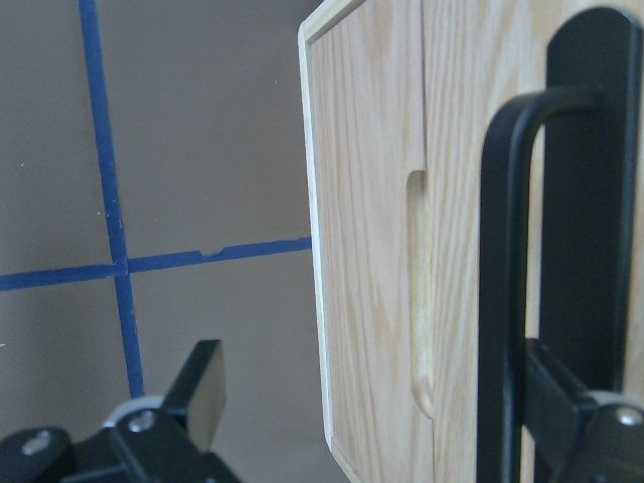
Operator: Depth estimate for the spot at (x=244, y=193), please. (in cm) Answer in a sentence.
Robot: Seen from the camera, the spot at (x=244, y=193) lies at a depth of 34.1 centimeters.
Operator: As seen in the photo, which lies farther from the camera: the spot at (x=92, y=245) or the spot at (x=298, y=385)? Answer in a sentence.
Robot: Looking at the spot at (x=92, y=245) and the spot at (x=298, y=385), the one further back is the spot at (x=298, y=385).
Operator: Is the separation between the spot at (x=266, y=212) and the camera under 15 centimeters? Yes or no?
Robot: no
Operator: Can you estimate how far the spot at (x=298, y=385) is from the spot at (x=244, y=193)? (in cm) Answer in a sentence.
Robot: Measured point to point, the spot at (x=244, y=193) and the spot at (x=298, y=385) are 15.9 centimeters apart.
